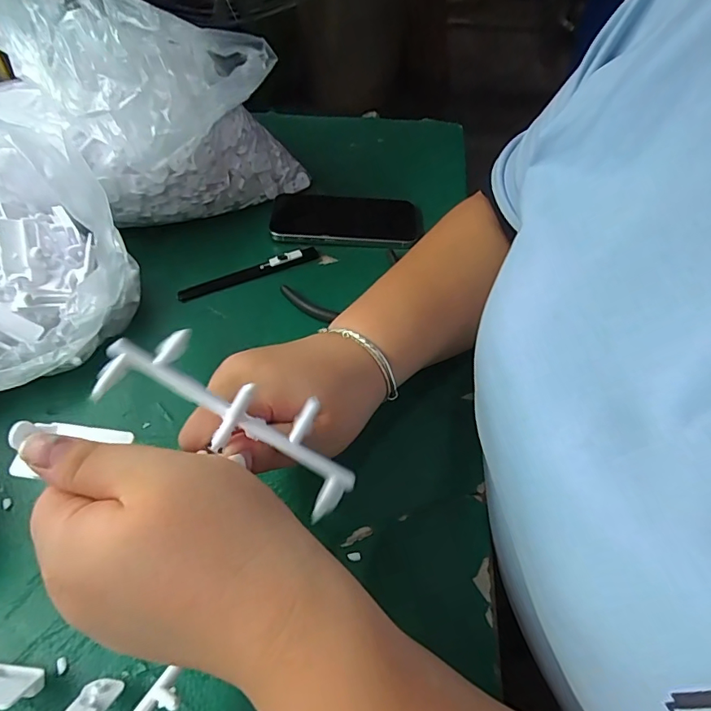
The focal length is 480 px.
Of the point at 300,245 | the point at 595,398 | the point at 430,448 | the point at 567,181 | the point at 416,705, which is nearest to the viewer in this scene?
the point at 416,705

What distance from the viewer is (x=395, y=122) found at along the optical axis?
0.62m

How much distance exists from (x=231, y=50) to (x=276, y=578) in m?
0.41

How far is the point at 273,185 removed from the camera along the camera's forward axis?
49.8 cm

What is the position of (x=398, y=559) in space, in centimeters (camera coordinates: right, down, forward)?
(2.5, 11.9, 27.8)

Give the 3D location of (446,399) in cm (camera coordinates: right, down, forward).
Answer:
(6.8, 3.3, 36.0)

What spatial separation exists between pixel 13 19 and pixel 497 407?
1.452 ft

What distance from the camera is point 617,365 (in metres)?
0.19

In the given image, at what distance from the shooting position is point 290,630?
0.15 m

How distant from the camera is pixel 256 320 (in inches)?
16.03

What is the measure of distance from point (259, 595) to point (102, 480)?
0.07m

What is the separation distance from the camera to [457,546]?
11.26 inches

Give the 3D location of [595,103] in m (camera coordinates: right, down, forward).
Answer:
(0.119, -0.124, 0.236)

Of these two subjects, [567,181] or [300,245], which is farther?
[300,245]

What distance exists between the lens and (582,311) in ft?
0.69

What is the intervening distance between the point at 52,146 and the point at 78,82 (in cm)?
5.0

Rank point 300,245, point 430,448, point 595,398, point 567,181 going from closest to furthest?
point 595,398 < point 567,181 < point 430,448 < point 300,245

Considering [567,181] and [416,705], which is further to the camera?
[567,181]

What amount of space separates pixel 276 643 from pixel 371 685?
32 mm

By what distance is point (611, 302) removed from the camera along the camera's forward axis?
0.663ft

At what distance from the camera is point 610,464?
6.64 inches

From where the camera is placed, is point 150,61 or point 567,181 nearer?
point 567,181

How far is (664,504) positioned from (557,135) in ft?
0.64
